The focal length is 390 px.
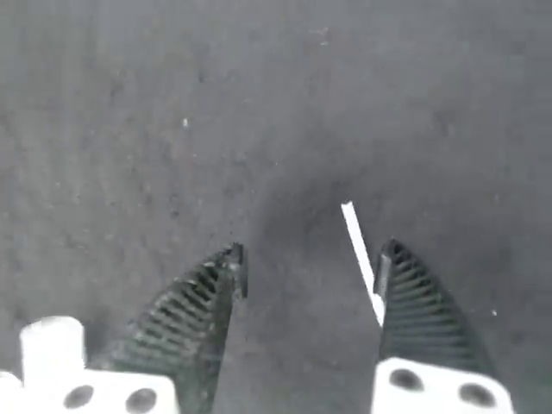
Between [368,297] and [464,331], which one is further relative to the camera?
[368,297]

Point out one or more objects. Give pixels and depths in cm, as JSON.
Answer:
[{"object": "black table", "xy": [173, 103], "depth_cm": 11.8}]

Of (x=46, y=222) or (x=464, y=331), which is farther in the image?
(x=46, y=222)

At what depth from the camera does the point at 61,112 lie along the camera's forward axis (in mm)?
118

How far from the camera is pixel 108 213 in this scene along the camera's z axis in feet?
0.418

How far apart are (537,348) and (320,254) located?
0.297ft

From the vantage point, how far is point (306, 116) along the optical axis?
0.392ft

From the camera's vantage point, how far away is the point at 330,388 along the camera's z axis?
0.148 metres

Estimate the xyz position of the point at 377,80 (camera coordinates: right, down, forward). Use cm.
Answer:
(2.8, -3.8, 11.7)

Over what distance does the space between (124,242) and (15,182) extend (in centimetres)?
3.8

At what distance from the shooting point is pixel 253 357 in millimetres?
144

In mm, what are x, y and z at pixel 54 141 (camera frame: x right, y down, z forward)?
(-71, -20, 121)

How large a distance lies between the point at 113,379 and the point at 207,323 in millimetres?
25

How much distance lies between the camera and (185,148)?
0.122 metres

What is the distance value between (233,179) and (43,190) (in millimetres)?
61

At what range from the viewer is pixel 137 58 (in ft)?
0.374

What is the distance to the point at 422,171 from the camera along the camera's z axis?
0.411 feet
